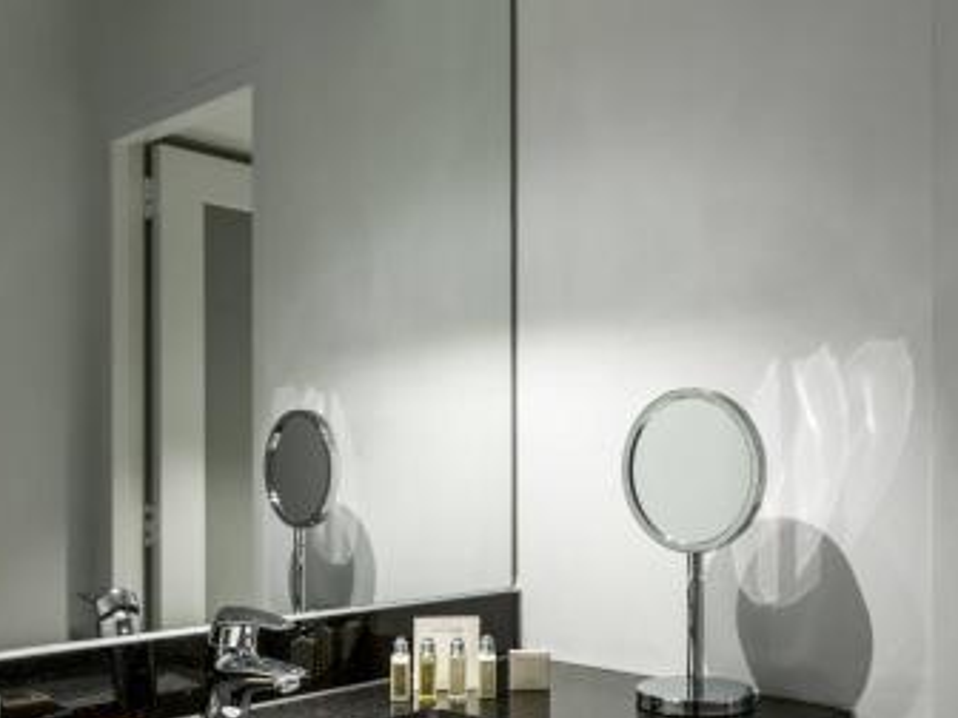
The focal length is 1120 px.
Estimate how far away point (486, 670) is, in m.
1.59
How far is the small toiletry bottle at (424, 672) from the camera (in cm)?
154.3
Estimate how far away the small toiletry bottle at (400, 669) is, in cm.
155.1
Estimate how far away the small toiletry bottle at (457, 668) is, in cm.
155.9
